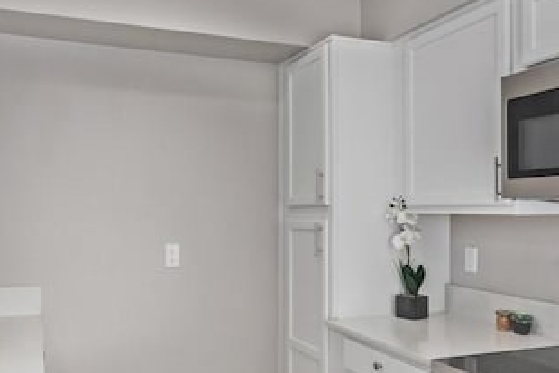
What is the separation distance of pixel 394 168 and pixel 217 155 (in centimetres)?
87

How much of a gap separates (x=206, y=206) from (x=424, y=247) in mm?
1048

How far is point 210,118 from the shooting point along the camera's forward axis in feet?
9.44

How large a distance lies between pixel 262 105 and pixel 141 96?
0.61 m

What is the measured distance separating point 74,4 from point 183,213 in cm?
104

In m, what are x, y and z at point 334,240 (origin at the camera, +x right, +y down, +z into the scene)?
(0.22, 0.23, 2.43)

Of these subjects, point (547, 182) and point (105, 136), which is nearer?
point (547, 182)

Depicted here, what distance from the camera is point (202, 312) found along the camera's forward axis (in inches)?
111

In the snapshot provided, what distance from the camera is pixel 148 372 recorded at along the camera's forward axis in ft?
8.80

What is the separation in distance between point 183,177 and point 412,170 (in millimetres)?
1080

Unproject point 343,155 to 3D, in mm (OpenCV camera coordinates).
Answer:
(262, -122, 2470)

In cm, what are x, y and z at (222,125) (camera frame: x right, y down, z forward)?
(-29, -30, 290)

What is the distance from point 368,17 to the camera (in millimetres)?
2879

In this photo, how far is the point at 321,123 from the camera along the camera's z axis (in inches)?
99.0

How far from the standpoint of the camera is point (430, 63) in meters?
2.36

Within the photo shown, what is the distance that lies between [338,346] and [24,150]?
161cm

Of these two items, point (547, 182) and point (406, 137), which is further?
point (406, 137)

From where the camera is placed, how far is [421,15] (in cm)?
252

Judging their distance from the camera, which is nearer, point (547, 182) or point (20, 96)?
point (547, 182)

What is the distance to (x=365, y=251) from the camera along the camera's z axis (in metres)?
2.48

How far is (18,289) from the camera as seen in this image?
2445 millimetres
